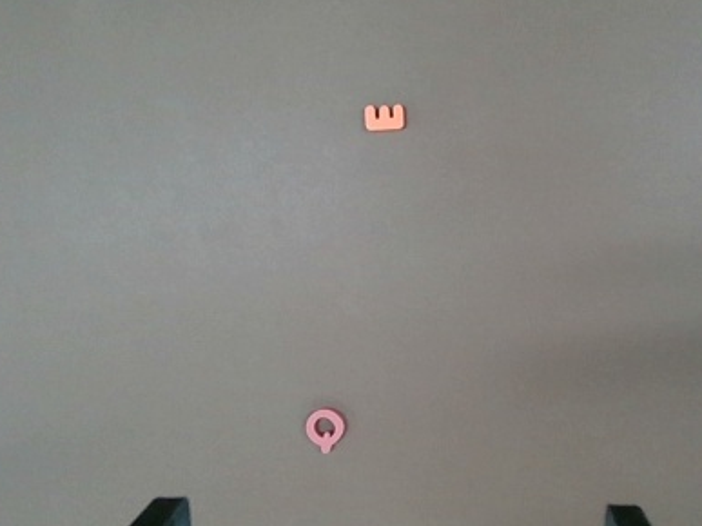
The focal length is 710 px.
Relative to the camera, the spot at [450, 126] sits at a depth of 58.8 centimeters.
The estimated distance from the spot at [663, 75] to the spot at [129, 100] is 45.1 centimeters.
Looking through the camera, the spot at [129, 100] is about 62.6 centimeters away.
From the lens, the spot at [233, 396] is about 63.2 centimeters away.
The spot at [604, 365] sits 58.3 centimeters from the camera.
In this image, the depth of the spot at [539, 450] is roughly 59.7 centimeters.
